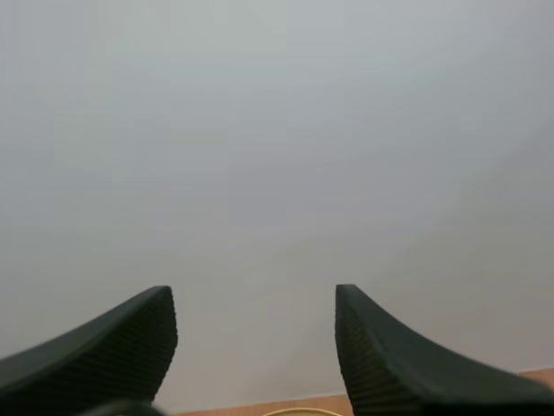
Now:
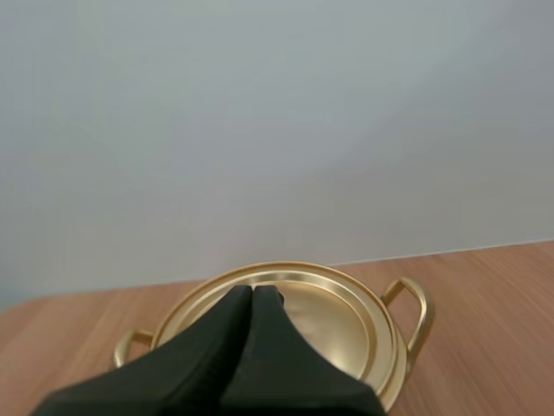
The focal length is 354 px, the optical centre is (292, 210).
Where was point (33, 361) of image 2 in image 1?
out of view
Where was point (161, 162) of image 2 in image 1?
[192, 303]
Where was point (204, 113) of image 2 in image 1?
[231, 264]
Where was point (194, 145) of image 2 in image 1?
[221, 290]
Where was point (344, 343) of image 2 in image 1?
out of view
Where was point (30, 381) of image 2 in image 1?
out of view
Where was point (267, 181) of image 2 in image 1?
[284, 318]
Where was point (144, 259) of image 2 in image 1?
[171, 388]
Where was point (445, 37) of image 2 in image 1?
[433, 200]
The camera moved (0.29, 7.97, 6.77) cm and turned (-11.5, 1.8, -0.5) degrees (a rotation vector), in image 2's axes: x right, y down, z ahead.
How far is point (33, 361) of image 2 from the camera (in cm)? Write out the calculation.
In image 1: out of view, so can't triangulate
Depth by eye ≈ 34.2 cm
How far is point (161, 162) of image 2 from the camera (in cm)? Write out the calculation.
In image 1: (192, 303)
Lens distortion: small
With the camera's turn undone = (192, 303) rotated by (11.5, -1.8, 0.5) degrees = (183, 230)
Disparity in y = 230 - 162 = 68 px
Pixels from centre = 230 - 210 = 20 px
Depth = (focal length * move down - pixels from centre * move ahead) / disparity = (354 * 7.97 - 20 * 6.77) / 68 = (2821.38 - 135.4) / 68 = 2685.98 / 68 = 39.5 cm
